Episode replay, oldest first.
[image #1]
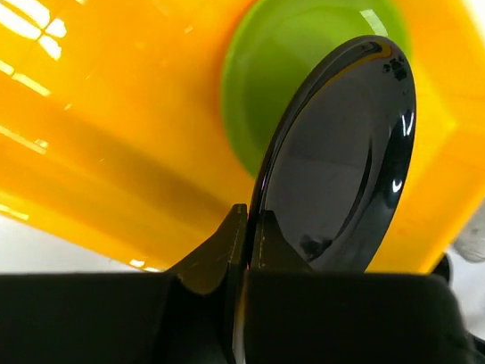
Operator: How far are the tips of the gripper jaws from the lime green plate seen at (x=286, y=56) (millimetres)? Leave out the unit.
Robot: 128
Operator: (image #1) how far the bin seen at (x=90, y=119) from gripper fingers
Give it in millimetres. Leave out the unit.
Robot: 123
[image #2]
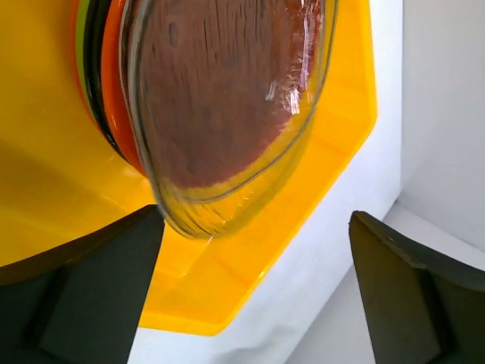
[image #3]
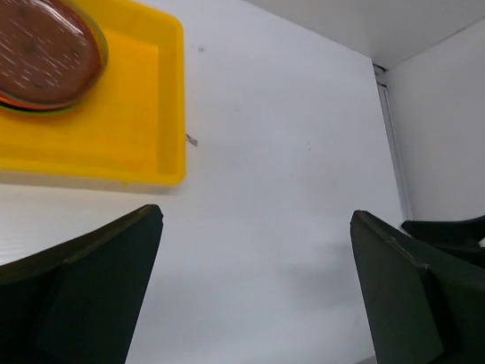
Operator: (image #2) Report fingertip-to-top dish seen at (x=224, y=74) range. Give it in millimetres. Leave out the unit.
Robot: 70
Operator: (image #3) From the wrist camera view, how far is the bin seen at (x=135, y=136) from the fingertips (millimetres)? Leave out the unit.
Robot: 369
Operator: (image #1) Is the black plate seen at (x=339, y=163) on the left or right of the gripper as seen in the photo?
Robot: right
